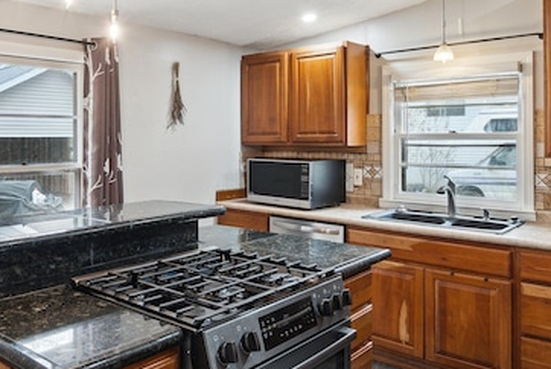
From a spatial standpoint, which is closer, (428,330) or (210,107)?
(428,330)

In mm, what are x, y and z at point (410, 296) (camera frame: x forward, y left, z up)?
(3321, -783, -661)

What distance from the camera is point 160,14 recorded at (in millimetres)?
3336

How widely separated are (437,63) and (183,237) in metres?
2.41

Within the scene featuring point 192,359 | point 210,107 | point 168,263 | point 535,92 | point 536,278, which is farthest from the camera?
point 210,107

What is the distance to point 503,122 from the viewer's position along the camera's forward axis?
3.64m

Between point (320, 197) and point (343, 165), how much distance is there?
1.46 ft

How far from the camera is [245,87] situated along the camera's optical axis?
434 cm

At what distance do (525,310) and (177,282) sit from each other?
2060 mm

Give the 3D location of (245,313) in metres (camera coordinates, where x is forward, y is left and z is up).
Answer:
(1.52, 0.09, -0.37)

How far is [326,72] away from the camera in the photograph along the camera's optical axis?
3.87m

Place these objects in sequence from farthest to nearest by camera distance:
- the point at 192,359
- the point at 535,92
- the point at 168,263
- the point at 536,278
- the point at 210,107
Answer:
the point at 210,107, the point at 535,92, the point at 536,278, the point at 168,263, the point at 192,359

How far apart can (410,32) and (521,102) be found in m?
0.89

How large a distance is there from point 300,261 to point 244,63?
2569 mm

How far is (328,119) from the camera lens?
390 cm

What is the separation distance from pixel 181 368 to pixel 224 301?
0.25 m

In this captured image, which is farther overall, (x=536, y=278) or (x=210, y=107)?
(x=210, y=107)

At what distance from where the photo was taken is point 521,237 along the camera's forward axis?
3038 mm

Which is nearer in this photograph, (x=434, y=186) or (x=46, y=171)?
(x=46, y=171)

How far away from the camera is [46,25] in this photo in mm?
2912

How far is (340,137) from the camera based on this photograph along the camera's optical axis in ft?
12.7

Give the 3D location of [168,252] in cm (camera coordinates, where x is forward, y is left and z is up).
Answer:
(221, 47, -29)

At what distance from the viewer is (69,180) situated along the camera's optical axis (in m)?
3.20
